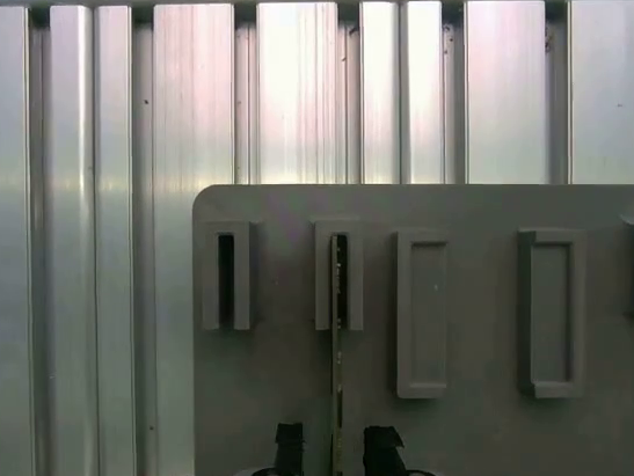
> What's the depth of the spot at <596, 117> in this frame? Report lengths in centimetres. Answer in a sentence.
Its depth is about 18.1 cm.
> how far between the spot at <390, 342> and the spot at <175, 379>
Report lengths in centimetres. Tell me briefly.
Around 8.3 cm, point to point.
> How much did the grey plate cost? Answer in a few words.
Can't tell from the photo.
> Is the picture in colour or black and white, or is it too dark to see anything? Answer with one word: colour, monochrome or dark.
Colour
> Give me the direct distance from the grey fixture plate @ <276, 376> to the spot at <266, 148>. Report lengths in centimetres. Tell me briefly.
Best guess: 8.6 cm.
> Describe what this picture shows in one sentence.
A grey plate with raised rectangular slots lies on a ridged silver metal surface, with a thin board standing edge-on at one of the slots and two black-tipped gripper fingers at the bottom edge.
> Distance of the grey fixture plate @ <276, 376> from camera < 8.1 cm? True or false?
False
